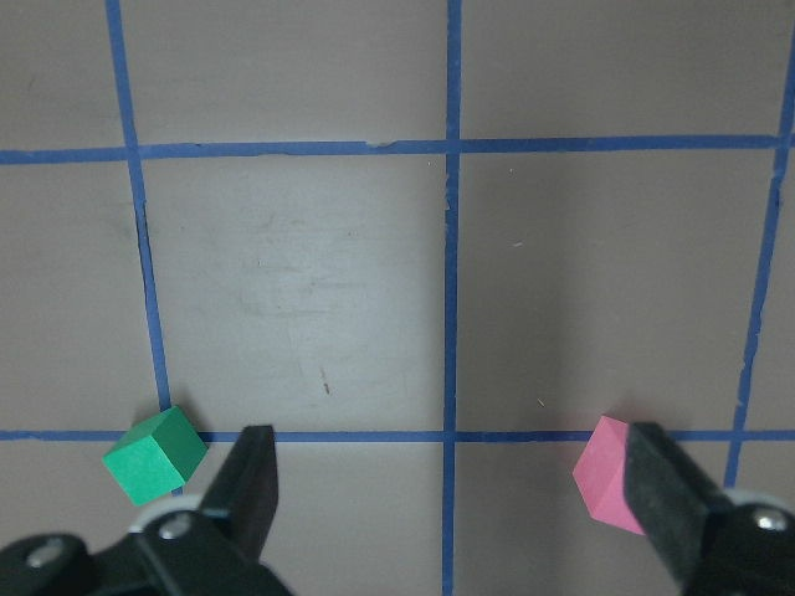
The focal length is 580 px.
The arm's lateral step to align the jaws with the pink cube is 132 mm to the right.
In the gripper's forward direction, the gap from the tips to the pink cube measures 268 mm.
